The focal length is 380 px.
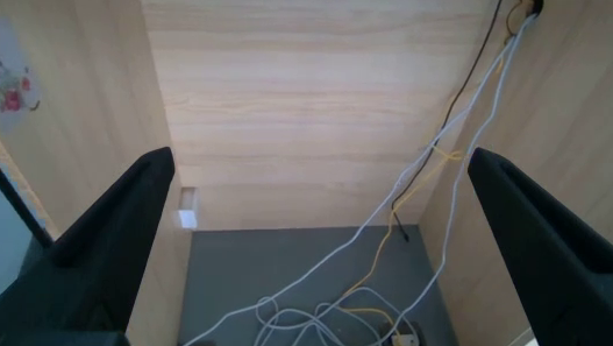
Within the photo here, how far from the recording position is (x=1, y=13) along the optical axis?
0.33 metres

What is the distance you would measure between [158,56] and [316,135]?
40.3 cm

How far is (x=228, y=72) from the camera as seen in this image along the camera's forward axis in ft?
2.76

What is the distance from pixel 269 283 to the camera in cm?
112.0

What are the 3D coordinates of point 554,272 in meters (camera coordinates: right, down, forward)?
(0.057, 0.023, 0.095)

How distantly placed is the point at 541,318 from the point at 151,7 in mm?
790

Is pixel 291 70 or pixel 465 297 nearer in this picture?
pixel 291 70

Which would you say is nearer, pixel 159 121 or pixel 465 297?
pixel 159 121

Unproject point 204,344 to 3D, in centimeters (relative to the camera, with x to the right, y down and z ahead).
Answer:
(-26.4, 44.1, 101.1)

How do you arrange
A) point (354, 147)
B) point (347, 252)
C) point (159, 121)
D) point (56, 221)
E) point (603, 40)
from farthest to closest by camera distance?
point (347, 252)
point (354, 147)
point (159, 121)
point (603, 40)
point (56, 221)

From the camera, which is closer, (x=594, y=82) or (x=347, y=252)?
(x=594, y=82)

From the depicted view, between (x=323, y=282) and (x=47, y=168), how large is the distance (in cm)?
86.1

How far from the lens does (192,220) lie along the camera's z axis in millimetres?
1033

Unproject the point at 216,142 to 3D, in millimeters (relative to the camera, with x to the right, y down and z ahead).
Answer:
(-220, -69, 969)

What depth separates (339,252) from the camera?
1.20 metres

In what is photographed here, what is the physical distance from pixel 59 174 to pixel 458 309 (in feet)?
3.30

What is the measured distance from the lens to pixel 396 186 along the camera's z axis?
1.16m

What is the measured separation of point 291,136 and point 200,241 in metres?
0.45

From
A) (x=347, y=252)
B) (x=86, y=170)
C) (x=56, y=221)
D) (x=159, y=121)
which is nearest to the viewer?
(x=56, y=221)

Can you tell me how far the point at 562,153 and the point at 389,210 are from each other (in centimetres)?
55.8

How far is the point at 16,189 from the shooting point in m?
0.36

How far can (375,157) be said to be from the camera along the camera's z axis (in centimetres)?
107.0

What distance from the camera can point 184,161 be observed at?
3.275 feet
